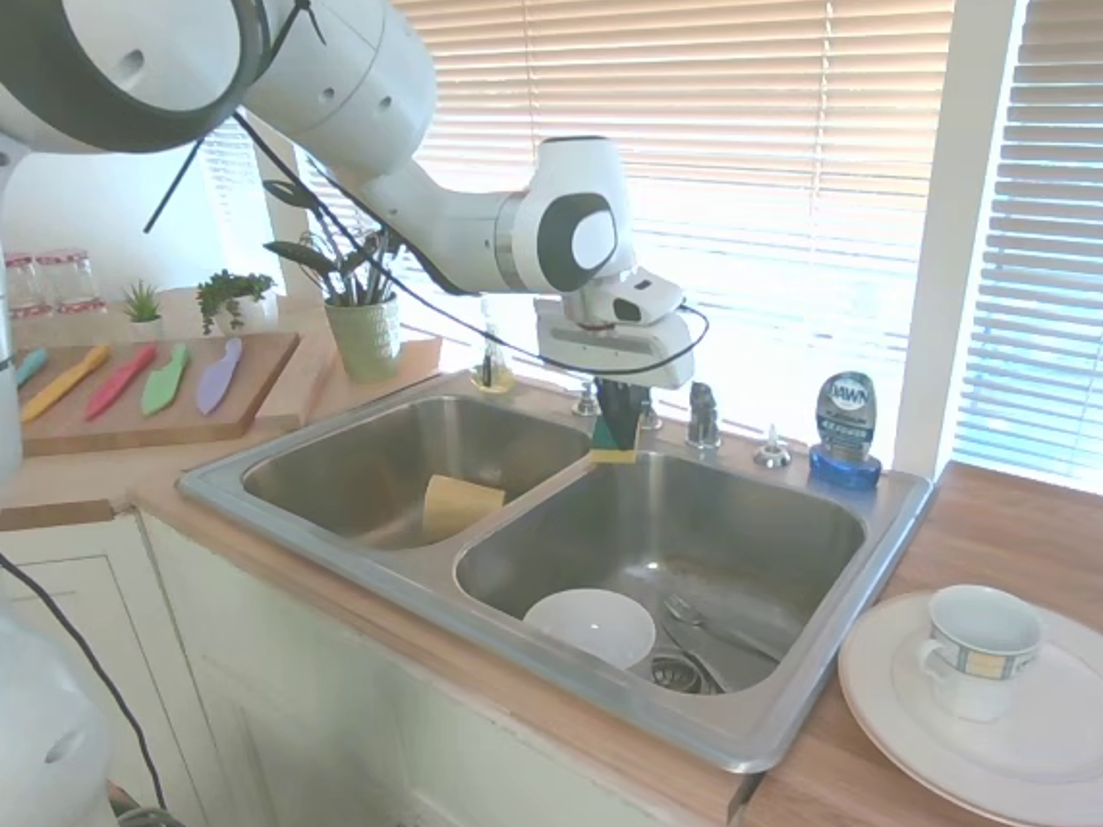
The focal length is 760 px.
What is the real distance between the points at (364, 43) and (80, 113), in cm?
18.3
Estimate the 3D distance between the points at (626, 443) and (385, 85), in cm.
49.3
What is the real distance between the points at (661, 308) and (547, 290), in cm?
12.6
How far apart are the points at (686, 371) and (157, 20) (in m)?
0.545
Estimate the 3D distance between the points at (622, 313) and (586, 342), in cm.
9.0
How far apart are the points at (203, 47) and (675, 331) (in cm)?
49.7
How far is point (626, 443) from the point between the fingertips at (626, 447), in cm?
1.7
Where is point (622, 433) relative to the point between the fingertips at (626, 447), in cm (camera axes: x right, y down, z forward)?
-0.5, -1.6, -2.5
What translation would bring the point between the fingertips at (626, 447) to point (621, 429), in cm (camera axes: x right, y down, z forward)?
-0.7, -2.0, -2.6
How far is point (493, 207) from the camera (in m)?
0.671
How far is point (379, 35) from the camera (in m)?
0.451
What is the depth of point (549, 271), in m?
0.656
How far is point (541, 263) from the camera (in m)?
0.650
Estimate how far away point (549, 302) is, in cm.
85.2
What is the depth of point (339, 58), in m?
0.438
